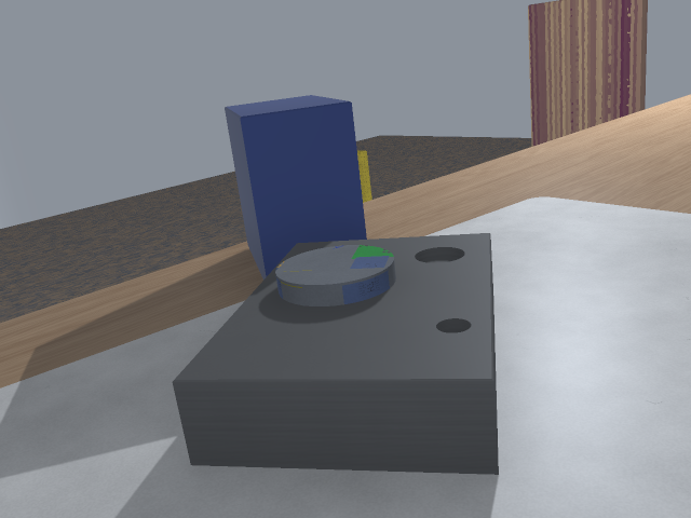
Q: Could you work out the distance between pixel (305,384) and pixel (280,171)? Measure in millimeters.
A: 168
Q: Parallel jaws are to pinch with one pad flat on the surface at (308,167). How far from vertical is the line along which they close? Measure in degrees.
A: 90
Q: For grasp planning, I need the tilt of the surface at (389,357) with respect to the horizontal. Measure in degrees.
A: 0
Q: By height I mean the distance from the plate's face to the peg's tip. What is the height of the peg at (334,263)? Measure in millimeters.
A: 9
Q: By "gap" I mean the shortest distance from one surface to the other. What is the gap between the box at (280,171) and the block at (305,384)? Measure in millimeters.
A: 21
